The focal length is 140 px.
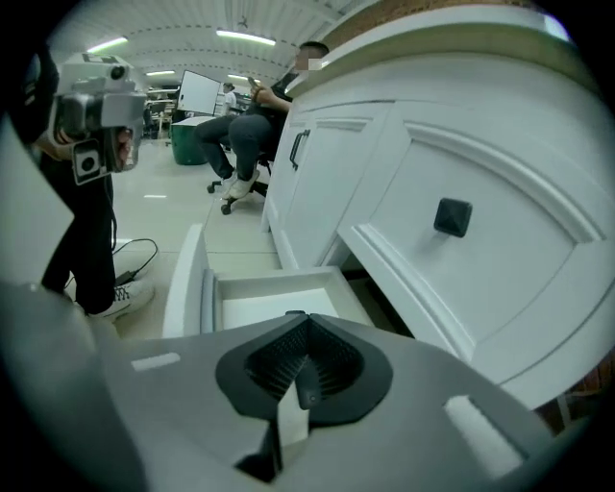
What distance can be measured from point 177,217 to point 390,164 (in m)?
1.17

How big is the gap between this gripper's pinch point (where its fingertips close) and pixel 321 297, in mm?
209

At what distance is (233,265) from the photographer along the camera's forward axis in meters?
0.66

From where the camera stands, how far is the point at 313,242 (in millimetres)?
332

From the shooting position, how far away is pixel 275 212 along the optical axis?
0.62 m

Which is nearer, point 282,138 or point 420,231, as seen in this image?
point 420,231

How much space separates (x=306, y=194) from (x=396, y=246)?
10.98 inches

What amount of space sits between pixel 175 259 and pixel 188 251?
69.8 cm

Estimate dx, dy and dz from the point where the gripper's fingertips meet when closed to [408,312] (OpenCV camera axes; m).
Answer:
(0.117, 0.023, 0.024)

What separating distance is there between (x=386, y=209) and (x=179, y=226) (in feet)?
3.49

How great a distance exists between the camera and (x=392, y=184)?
6.10 inches

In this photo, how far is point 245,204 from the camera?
1115mm

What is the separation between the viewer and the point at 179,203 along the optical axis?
0.89m

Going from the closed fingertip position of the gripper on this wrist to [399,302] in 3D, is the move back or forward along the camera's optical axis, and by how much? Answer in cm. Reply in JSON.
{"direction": "forward", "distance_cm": 3.7}

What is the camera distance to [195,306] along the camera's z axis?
11.9 cm

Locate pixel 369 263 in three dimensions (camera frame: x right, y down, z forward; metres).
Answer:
(0.084, 0.028, 0.188)

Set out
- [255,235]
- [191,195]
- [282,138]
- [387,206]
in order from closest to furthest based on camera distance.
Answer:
1. [387,206]
2. [282,138]
3. [255,235]
4. [191,195]

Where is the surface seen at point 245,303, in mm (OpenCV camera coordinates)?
(-111, 106, 235)

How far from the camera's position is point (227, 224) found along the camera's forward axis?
86.5 cm

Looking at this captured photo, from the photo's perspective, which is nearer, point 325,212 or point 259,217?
point 325,212

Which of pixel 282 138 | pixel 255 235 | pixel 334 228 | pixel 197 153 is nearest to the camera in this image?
pixel 334 228

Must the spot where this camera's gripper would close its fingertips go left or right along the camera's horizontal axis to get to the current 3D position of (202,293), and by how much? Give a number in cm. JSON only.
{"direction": "left", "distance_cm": 12.3}

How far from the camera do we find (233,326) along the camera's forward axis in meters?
0.20

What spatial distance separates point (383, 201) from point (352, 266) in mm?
250

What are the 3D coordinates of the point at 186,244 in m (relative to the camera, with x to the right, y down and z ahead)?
(-0.135, 0.001, 0.134)

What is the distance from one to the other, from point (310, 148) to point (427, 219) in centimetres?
34.6

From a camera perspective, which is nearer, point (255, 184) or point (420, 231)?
point (420, 231)
